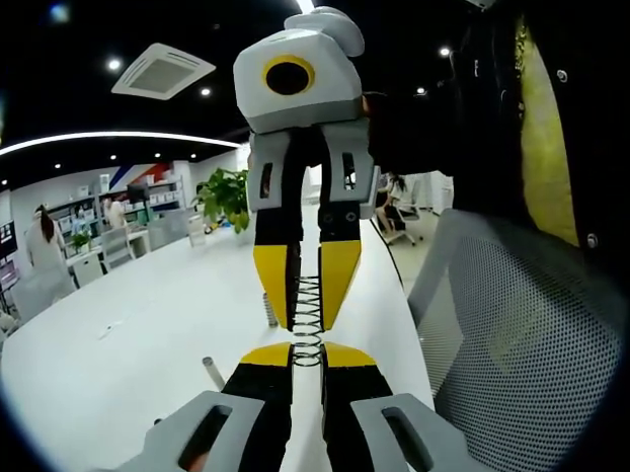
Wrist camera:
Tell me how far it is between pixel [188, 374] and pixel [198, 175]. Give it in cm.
approximately 718.1 cm

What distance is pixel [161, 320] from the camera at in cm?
approximately 32.6 cm

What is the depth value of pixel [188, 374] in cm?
approximately 20.3 cm

